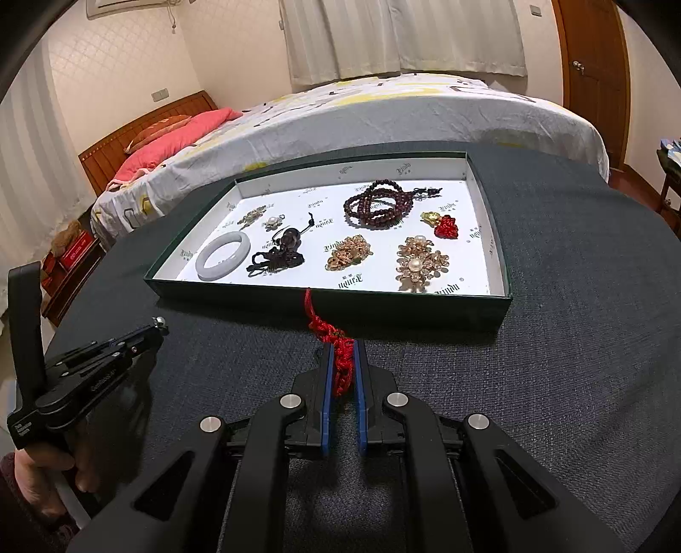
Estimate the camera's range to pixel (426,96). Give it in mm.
392 mm
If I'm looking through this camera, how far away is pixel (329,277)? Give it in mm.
206 mm
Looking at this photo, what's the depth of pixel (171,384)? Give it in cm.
17 cm
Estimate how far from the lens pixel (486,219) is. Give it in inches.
7 in
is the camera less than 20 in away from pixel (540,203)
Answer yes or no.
yes
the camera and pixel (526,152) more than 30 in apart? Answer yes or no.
no
